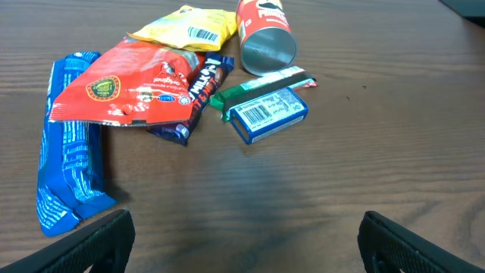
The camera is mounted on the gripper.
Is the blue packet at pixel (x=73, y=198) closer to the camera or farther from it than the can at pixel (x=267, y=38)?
closer
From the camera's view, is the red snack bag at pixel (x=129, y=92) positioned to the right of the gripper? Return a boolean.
false
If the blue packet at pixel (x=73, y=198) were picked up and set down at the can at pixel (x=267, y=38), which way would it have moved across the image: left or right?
right
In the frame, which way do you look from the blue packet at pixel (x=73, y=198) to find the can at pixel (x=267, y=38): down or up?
up
